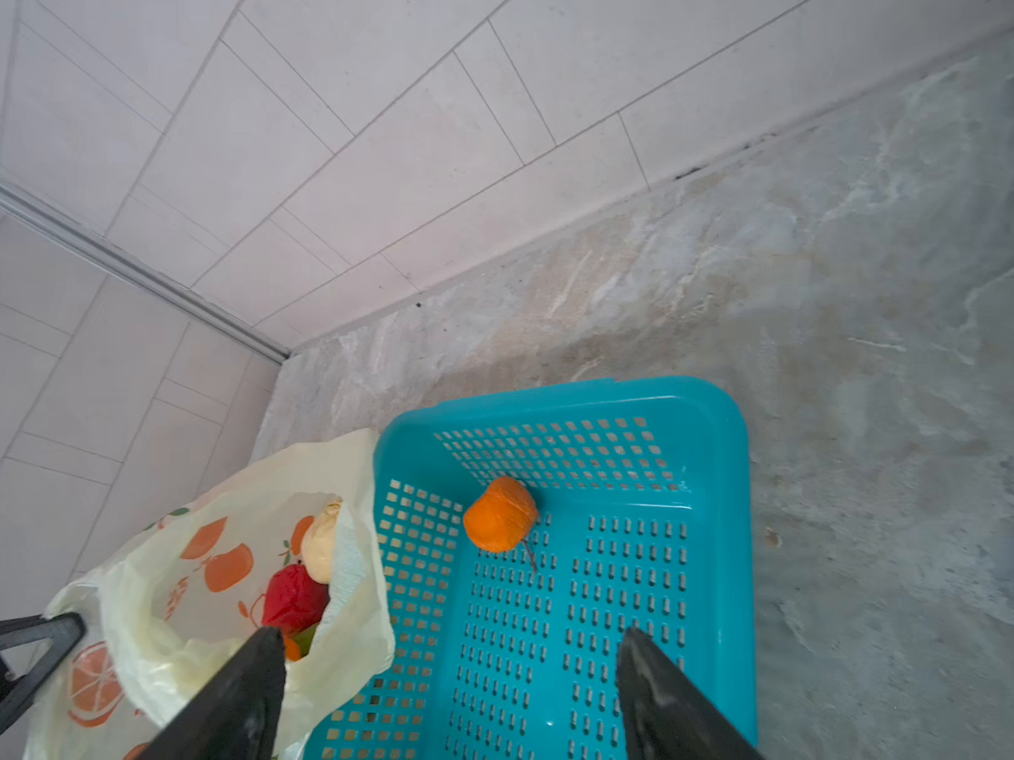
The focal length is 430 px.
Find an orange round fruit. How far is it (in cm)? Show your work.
Pixel: (500, 523)
Opposite edges: (478, 546), (527, 489)
Size in the image = √((527 - 478)² + (546 - 489)²) = 75 px
True size ≈ 5.6 cm
Depth = focal length · true size / size in the image = 430 · 5.6 / 75 = 32.1 cm
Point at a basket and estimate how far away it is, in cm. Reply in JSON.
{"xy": [720, 422], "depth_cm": 19.7}
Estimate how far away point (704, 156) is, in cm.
39.5
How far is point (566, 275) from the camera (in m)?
0.449
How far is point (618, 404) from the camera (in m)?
0.240
